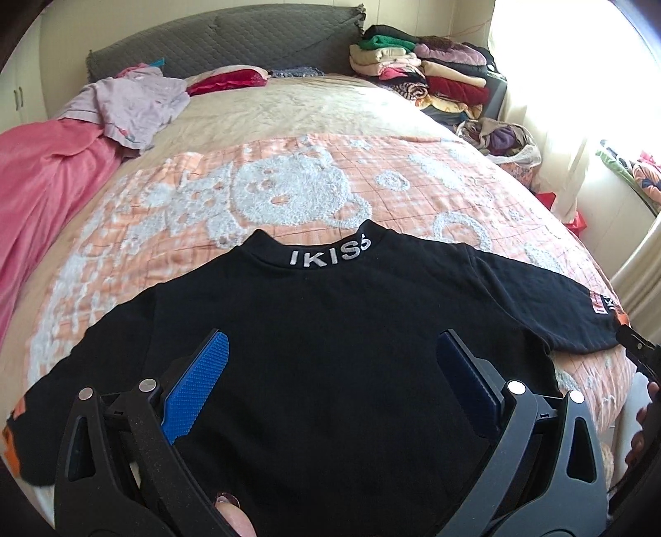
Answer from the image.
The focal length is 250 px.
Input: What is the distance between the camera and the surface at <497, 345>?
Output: The camera is 20.4 centimeters from the surface at <497, 345>.
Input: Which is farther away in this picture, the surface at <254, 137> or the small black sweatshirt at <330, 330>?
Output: My answer is the surface at <254, 137>.
